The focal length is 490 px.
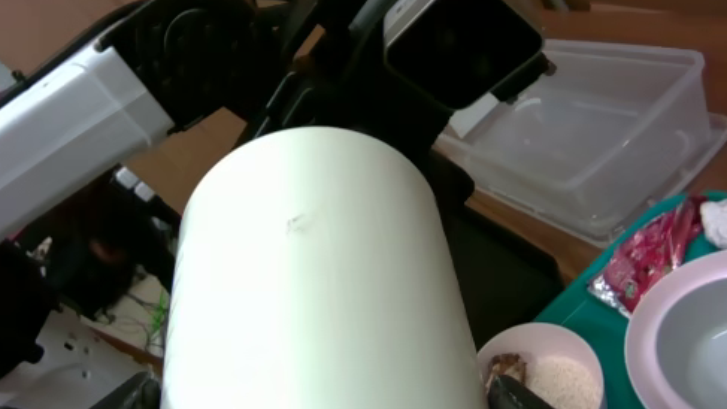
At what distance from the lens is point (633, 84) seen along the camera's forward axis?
584 millimetres

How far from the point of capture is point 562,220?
0.570 m

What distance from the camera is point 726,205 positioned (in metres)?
0.445

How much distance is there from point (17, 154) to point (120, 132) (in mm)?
54

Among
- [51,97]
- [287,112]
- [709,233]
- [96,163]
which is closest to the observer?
[287,112]

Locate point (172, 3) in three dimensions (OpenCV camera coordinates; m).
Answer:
(-0.085, -0.089, 0.212)

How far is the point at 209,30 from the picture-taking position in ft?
0.719

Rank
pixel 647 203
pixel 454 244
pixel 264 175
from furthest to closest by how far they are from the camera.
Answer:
1. pixel 454 244
2. pixel 647 203
3. pixel 264 175

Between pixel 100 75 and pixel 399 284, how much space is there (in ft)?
0.661

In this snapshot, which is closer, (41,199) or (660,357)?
(41,199)

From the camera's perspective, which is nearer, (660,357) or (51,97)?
(51,97)

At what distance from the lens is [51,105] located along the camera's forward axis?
0.730 feet

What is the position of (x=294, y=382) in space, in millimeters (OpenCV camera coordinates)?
(-10, 27, 71)

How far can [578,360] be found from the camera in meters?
0.425

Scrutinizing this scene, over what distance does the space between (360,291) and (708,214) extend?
1.582ft

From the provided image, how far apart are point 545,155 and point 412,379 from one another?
25.17 inches

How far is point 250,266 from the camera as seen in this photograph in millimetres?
85

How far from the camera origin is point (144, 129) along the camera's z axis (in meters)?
0.239

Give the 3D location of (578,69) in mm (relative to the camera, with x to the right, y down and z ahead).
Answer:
(271, -170, 643)

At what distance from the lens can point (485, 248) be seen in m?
0.618

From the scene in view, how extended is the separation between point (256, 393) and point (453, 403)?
31mm

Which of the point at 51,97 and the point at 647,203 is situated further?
the point at 647,203

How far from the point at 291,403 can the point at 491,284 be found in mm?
534
